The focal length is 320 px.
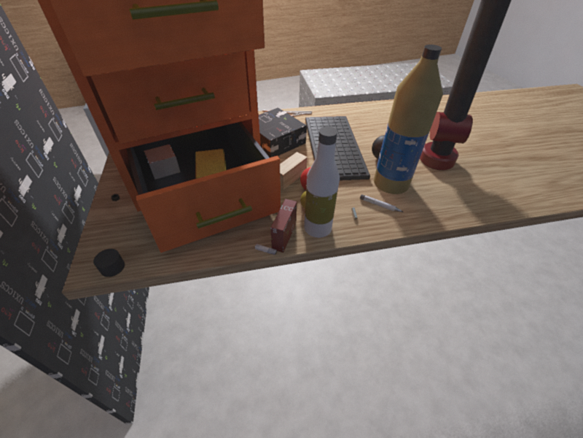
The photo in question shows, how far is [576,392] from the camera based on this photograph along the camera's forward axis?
122.1 centimetres

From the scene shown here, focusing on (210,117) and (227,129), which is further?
(227,129)

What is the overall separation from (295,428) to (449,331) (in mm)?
766

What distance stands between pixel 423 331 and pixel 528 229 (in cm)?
99.2

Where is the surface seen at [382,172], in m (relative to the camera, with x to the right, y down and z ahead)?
(0.213, -0.108, 0.739)

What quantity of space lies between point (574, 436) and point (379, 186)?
121.2cm

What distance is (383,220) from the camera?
0.70 metres

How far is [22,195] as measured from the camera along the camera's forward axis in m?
0.72

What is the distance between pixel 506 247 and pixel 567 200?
1.11 metres

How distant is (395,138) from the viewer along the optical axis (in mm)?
667

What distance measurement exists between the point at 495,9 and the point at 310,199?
0.52 metres

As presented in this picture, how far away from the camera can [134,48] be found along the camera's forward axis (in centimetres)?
41.5

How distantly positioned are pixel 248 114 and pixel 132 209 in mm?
335

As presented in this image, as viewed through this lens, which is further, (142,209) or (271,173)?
(271,173)

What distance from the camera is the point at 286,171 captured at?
0.74 meters

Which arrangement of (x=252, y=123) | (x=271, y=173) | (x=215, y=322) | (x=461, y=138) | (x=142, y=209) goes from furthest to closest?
(x=215, y=322)
(x=461, y=138)
(x=252, y=123)
(x=271, y=173)
(x=142, y=209)

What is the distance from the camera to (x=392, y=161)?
0.70 meters

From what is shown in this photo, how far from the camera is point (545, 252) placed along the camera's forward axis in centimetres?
169.8

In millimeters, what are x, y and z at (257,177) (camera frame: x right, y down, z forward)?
(-64, -79, 594)

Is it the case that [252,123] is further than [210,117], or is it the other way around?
[252,123]

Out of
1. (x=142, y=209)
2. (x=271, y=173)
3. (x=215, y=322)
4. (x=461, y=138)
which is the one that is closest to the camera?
(x=142, y=209)

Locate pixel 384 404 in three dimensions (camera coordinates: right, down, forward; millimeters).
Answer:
(347, 693, 1182)

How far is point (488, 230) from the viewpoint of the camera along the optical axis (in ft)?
2.33
